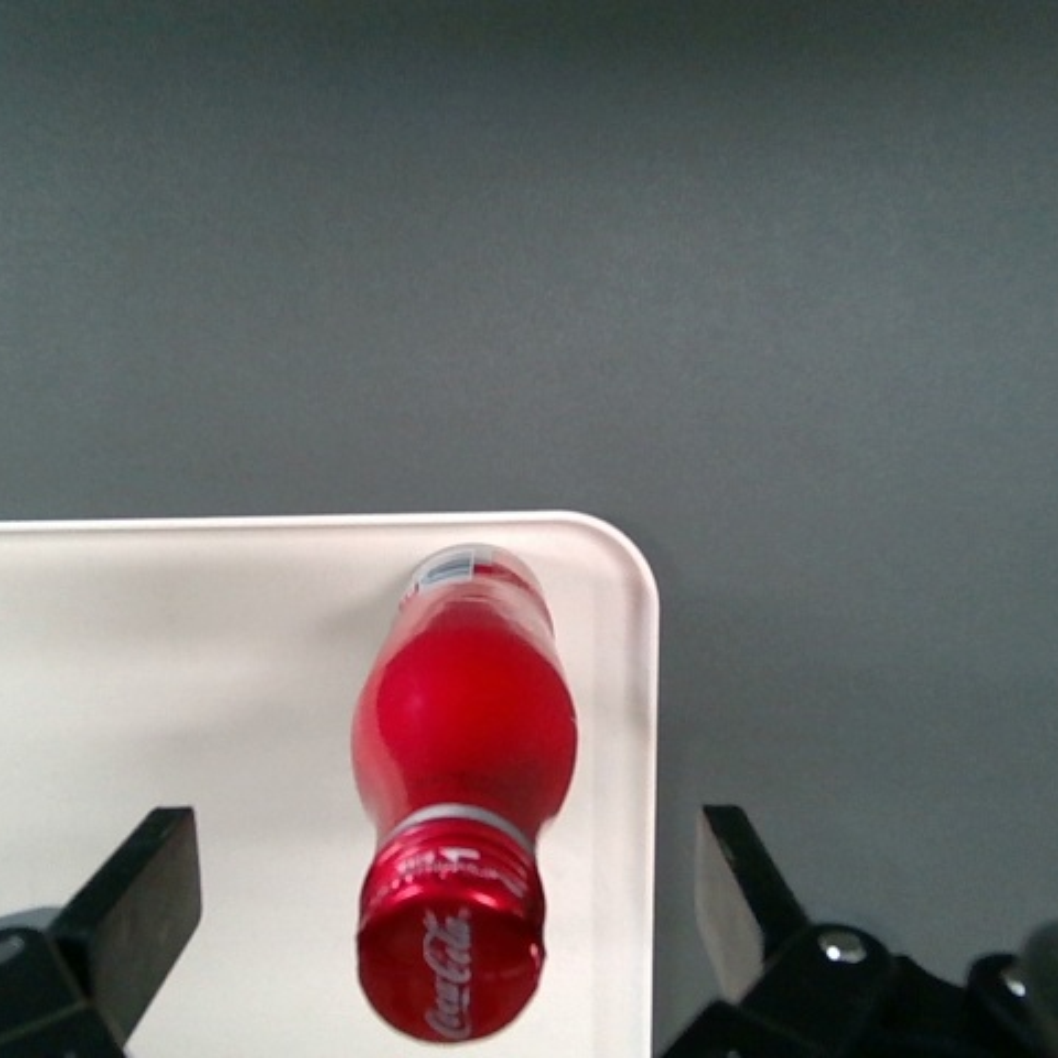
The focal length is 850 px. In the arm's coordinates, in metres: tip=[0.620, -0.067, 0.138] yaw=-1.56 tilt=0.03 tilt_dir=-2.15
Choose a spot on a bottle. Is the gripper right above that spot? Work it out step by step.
Bottle: at (463, 761)
Where the gripper would land: (439, 821)
Error right in the image ≈ 0.005 m
Error up in the image ≈ 0.013 m
Image right, in the arm's axes = (cos(yaw), sin(yaw)) = (cos(-1.56), sin(-1.56)) = (0.011, -1.000)
Image up, in the arm's axes = (-sin(yaw), cos(yaw)) = (1.000, 0.011)
Move = error right × image right + error up × image up = 0.005 × (0.011, -1.000) + 0.013 × (1.000, 0.011) = (0.013, -0.005) m
Goal = tip + move = (0.620, -0.067) + (0.013, -0.005) = (0.633, -0.072) m
Distance to move = √(0.013² + (-0.005)²) = 0.014 m
Lined up (within 0.02 m)? 0.014 < 0.02, so yes
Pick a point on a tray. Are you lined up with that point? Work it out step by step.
Tray: at (45, 686)
Where the gripper would land: (439, 821)
Error right in the image ≈ -0.144 m
Error up in the image ≈ -0.018 m (as if seen from straight overhead; perspective puts the point's pixel above the landing spot)
Image right, in the arm's axes = (cos(yaw), sin(yaw)) = (cos(-1.56), sin(-1.56)) = (0.011, -1.000)
Image up, in the arm's axes = (-sin(yaw), cos(yaw)) = (1.000, 0.011)
Move = error right × image right + error up × image up = -0.144 × (0.011, -1.000) + (-0.018) × (1.000, 0.011) = (-0.020, 0.144) m
Goal = tip + move = (0.620, -0.067) + (-0.020, 0.144) = (0.600, 0.077) m
Distance to move = √((-0.020)² + 0.144²) = 0.145 m
Lined up (within 0.02 m)? 0.145 ≥ 0.02, so no
